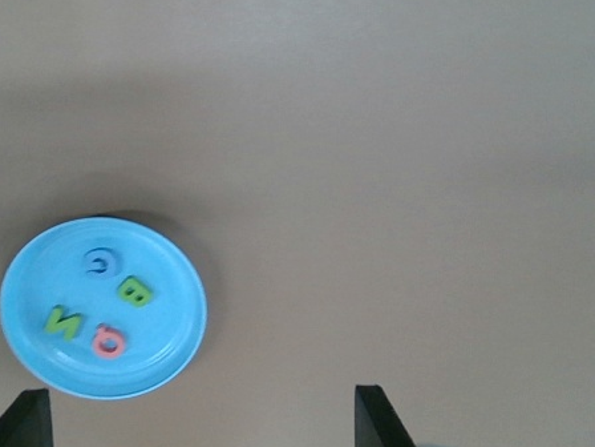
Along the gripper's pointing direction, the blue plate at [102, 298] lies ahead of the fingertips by 35 centimetres.
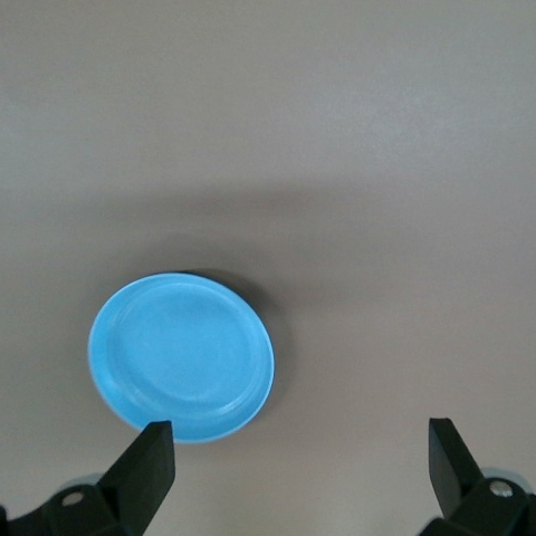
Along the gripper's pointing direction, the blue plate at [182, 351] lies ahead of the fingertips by 31 centimetres.
